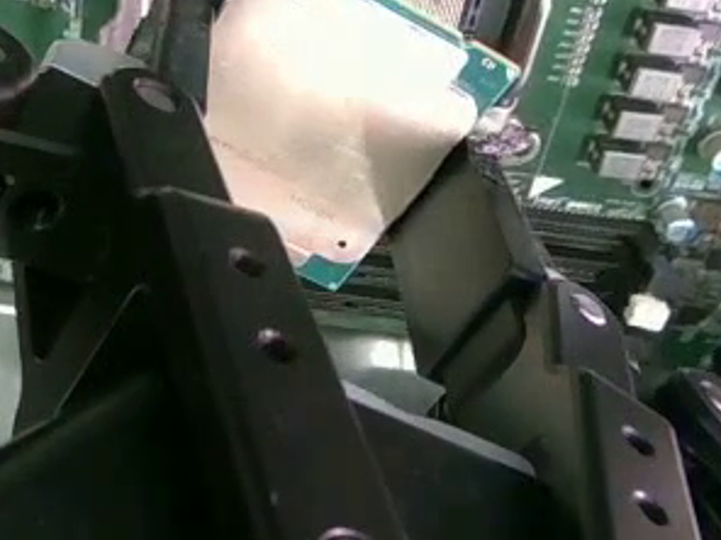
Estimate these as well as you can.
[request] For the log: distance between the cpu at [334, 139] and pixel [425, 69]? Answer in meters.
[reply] 0.018
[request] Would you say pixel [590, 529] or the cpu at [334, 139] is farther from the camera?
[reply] cpu at [334, 139]
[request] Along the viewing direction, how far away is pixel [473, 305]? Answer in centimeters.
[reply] 13.4
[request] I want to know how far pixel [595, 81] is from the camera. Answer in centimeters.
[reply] 21.4
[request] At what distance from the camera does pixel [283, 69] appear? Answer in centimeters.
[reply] 14.1
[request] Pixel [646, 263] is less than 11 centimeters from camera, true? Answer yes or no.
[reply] No
